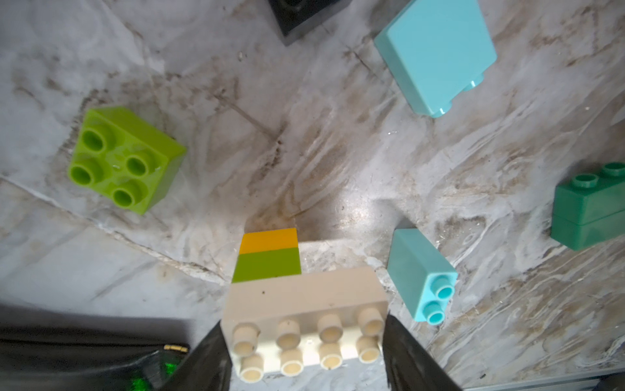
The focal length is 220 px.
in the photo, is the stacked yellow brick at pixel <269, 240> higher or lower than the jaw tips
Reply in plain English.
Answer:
The stacked yellow brick at pixel <269, 240> is higher in the photo.
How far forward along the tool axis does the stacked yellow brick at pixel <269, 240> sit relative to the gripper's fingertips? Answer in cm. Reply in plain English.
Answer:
Along the gripper's pointing direction, the stacked yellow brick at pixel <269, 240> lies ahead of the fingertips by 3.6 centimetres.
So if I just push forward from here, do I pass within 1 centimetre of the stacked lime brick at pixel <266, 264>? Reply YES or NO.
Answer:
NO
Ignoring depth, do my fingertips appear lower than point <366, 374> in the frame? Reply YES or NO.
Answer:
NO.
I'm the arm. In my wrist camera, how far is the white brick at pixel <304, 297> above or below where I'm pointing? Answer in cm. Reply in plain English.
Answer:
To bring the jaws onto the white brick at pixel <304, 297> vertically in the wrist view, the gripper should travel 1.8 centimetres up.
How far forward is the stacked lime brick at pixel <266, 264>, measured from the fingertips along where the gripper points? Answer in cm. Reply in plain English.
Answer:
The remaining forward travel before the fingers are even with the stacked lime brick at pixel <266, 264> is 1.8 centimetres.
